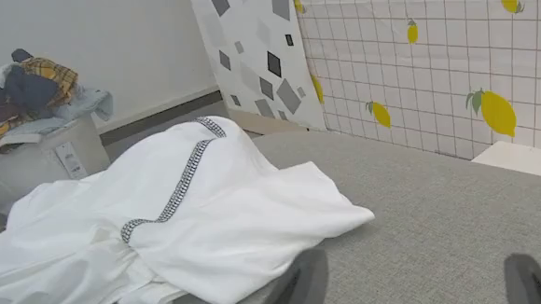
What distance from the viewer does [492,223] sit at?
29.3 centimetres

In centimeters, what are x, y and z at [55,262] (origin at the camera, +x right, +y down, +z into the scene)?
(-13.3, 7.2, 32.8)

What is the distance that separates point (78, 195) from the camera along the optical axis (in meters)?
0.400

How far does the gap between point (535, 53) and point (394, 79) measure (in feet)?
1.192

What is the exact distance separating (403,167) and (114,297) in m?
0.258

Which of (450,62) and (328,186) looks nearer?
(328,186)

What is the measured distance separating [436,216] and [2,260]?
302 mm

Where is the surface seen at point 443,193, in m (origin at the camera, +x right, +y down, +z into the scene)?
(0.138, 0.031, 0.354)

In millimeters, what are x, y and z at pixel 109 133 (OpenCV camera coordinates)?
(-603, -59, 2043)

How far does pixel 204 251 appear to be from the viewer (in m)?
0.299

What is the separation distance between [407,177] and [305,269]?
32.4 cm

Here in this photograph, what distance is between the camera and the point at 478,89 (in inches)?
35.43

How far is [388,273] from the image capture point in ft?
0.889

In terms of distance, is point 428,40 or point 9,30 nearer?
point 428,40

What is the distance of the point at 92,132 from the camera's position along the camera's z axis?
5.196 ft

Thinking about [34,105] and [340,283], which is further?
[34,105]

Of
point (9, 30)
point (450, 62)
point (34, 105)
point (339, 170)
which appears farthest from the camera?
point (9, 30)

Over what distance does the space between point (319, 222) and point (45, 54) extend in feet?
5.984

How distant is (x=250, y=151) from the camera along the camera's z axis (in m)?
0.400

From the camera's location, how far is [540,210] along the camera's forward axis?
0.971 feet

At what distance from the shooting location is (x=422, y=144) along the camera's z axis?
1083 mm

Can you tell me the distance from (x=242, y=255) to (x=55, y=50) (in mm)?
1829

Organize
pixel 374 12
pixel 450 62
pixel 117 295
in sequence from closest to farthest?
pixel 117 295, pixel 450 62, pixel 374 12
